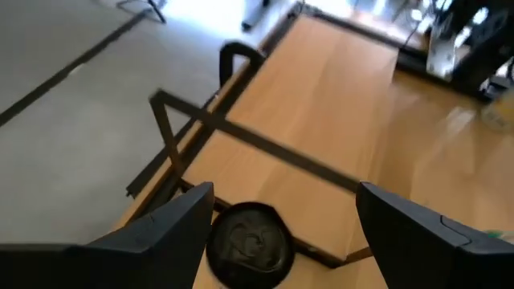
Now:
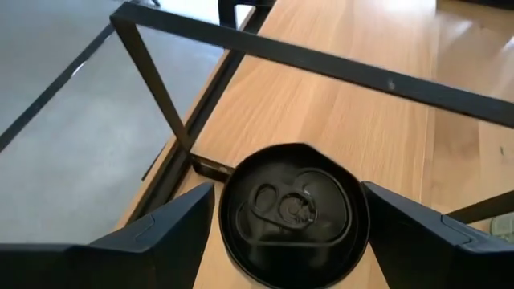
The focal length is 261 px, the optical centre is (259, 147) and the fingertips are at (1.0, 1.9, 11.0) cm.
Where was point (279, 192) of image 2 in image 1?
[247, 231]
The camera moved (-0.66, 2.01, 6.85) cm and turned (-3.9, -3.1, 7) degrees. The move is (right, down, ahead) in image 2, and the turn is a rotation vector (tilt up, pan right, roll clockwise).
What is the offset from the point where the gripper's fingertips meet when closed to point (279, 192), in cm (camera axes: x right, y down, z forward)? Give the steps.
In image 1: (247, 231)
Lens distortion: too large to triangulate
Depth ≈ 9.5 cm
Right of the camera = (x − centre x) × depth ÷ focal length = (279 − 259) × 9.5 ÷ 261 = 0.7 cm
Down from the camera = (y − centre y) × depth ÷ focal length = (192 − 147) × 9.5 ÷ 261 = 1.6 cm
Offset = (right, down, depth) − fingertips = (0.7, 1.6, 9.5) − (1.0, 1.9, 11.0) = (-0.3, -0.3, -1.5) cm
If I closed now, would that point be between the fingertips? yes
